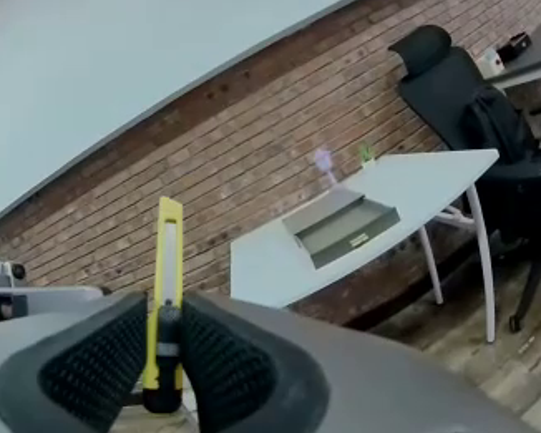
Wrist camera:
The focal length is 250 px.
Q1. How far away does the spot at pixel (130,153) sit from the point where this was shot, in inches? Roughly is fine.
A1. It's about 38in away.

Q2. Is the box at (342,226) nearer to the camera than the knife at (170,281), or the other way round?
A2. Pretty sure it's the knife.

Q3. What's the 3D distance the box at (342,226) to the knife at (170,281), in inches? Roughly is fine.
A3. I'd say 25in.

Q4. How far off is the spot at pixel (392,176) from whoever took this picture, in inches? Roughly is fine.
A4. 35in from the camera.

